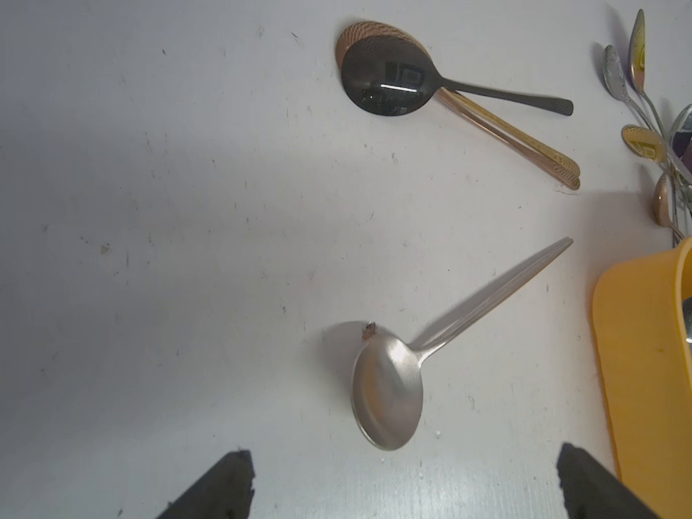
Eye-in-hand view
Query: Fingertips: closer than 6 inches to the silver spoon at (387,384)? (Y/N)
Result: Y
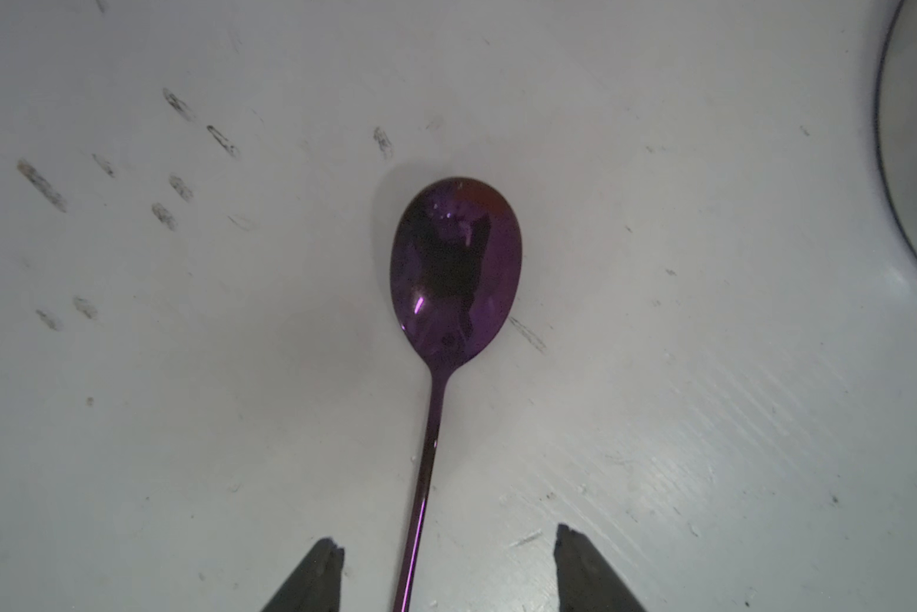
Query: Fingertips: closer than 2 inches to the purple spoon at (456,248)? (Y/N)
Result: N
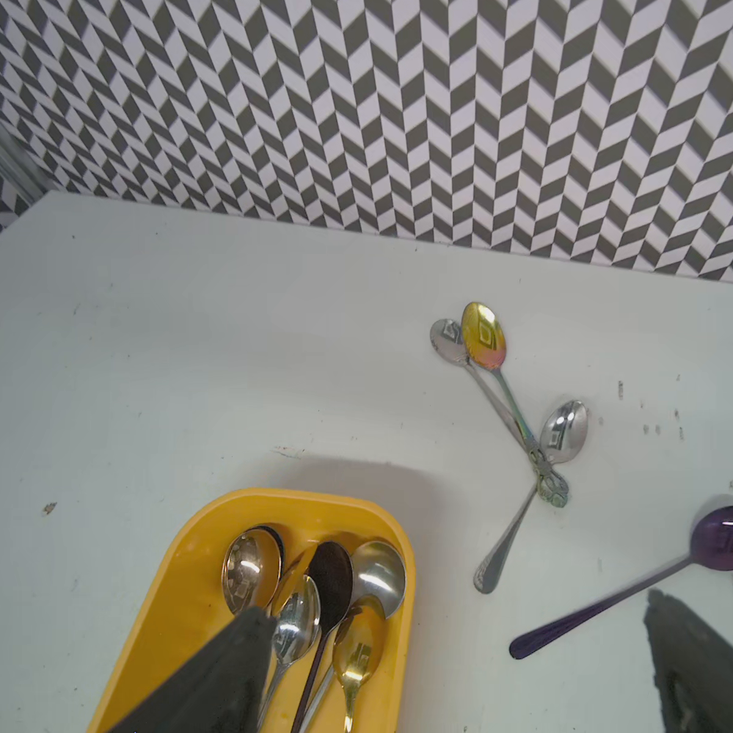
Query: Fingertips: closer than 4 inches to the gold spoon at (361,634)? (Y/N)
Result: N
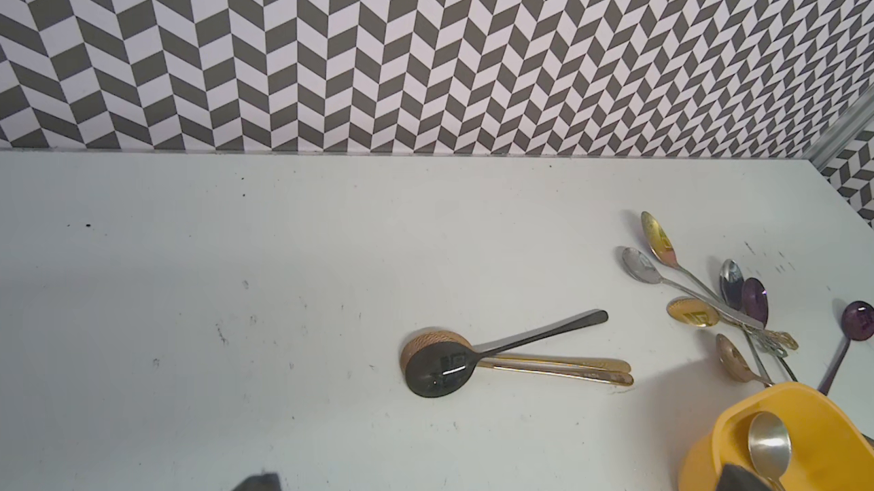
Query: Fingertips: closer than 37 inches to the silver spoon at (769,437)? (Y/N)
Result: Y
